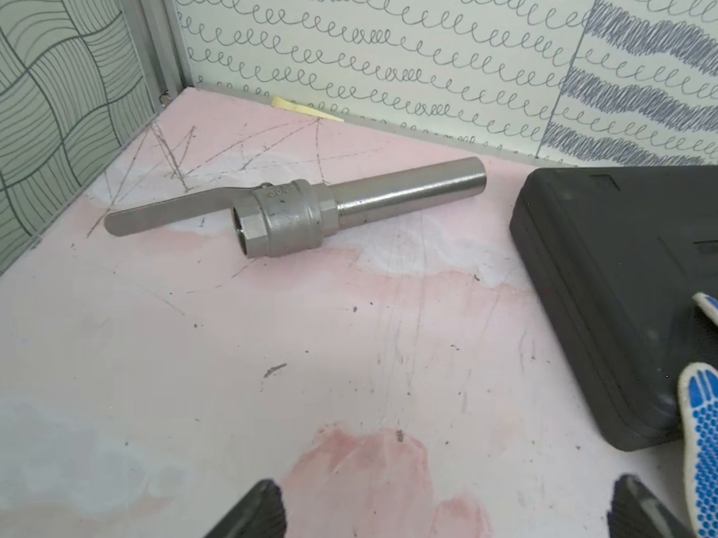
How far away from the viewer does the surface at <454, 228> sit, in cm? 34.6
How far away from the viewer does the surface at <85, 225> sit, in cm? 33.8
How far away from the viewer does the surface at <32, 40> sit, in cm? 35.5
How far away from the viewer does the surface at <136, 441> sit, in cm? 24.8
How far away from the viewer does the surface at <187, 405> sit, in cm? 25.9
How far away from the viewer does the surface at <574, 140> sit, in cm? 41.0
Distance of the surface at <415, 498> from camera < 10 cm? no
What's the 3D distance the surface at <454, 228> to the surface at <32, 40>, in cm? 33.1
